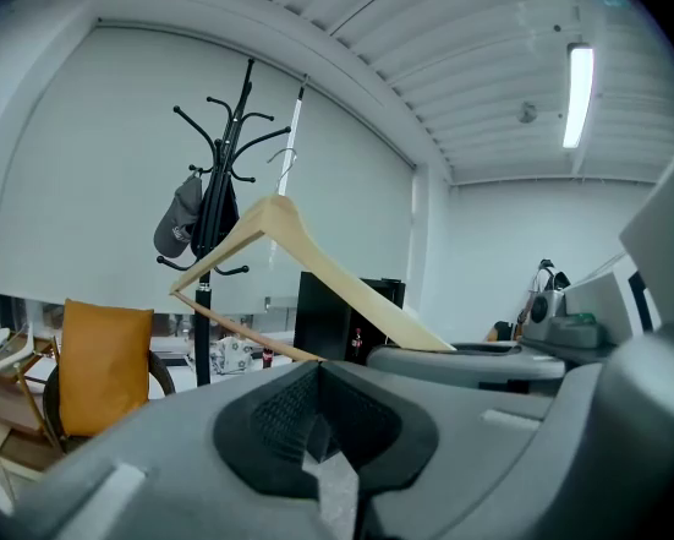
Depth check: which is nearer the camera, the point at [219, 186] or the point at [295, 179]?
The point at [219, 186]
From the camera, how far is the coat stand at [226, 158]? Spell it out. Not visible? Then just say "not visible".
Forty-seven centimetres
